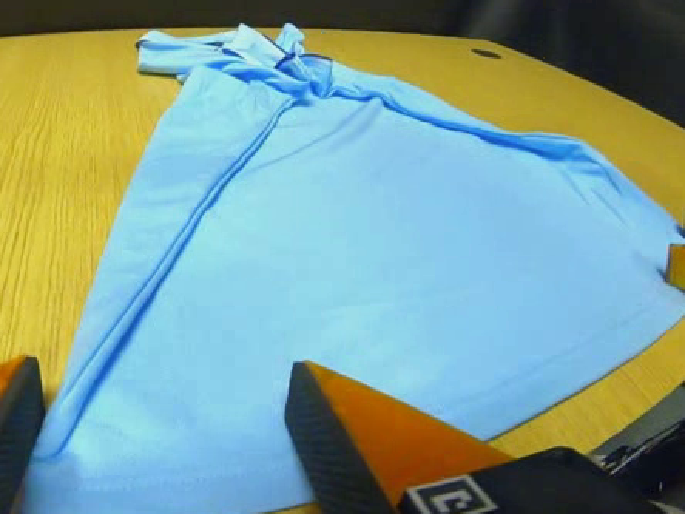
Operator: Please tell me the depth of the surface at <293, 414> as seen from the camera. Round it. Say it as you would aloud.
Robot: sixteen centimetres
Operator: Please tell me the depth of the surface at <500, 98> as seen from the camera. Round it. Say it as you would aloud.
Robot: fifty-five centimetres
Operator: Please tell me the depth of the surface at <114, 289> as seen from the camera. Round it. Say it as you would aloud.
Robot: nineteen centimetres
